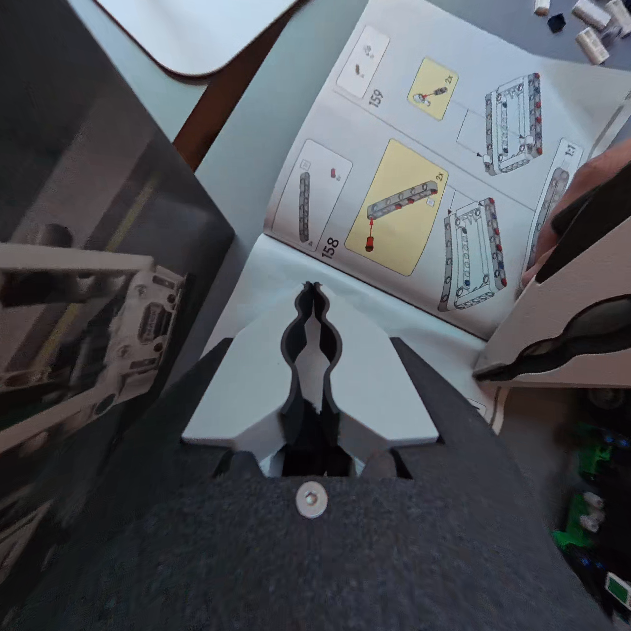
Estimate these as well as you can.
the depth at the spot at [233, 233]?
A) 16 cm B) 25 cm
A) 16 cm
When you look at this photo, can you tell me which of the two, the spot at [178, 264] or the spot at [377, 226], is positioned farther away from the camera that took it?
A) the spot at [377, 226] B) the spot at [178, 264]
A) the spot at [377, 226]
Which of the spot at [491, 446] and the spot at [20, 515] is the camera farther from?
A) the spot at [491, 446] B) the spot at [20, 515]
B) the spot at [20, 515]
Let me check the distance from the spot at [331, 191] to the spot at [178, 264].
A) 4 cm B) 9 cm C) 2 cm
B) 9 cm
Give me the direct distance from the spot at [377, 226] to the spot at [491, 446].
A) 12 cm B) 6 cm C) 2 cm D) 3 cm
A) 12 cm
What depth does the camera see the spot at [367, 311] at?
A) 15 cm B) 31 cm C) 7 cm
A) 15 cm
